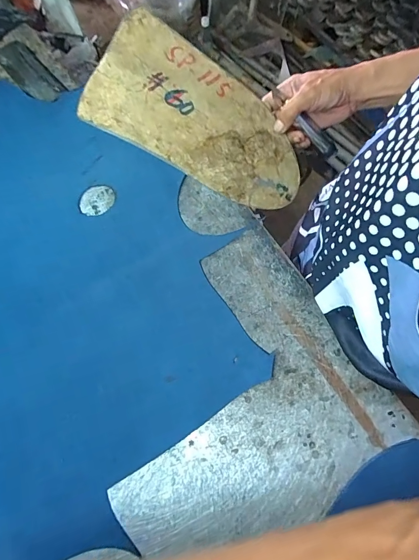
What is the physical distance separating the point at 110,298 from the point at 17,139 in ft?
0.937

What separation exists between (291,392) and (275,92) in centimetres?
39.7

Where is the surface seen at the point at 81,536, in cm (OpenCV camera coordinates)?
(-14.3, 29.5, 41.8)

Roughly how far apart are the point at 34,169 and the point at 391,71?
508mm

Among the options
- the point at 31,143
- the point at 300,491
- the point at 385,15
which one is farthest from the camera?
the point at 385,15

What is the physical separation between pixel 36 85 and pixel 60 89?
0.037 metres

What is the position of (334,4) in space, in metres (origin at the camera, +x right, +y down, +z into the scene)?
(0.509, -1.102, 1.373)

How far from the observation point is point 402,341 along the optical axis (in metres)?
0.283

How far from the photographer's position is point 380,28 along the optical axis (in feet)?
4.313

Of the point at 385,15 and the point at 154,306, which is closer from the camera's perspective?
the point at 154,306

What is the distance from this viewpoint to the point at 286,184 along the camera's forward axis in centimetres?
47.9

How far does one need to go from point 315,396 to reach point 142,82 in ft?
1.450

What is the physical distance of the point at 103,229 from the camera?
0.527m

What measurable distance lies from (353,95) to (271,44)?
1434 millimetres

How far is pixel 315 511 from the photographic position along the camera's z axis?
16.28 inches

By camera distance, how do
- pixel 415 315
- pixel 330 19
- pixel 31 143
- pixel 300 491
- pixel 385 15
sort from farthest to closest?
pixel 330 19, pixel 385 15, pixel 31 143, pixel 300 491, pixel 415 315

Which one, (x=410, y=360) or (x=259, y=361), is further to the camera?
(x=259, y=361)

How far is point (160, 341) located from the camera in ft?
1.578

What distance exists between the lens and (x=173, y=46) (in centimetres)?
43.5

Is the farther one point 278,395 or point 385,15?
point 385,15

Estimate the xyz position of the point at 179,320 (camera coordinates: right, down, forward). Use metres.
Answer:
(-0.038, 0.056, 0.485)

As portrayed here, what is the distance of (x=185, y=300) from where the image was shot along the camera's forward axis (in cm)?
49.0

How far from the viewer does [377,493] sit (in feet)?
1.290
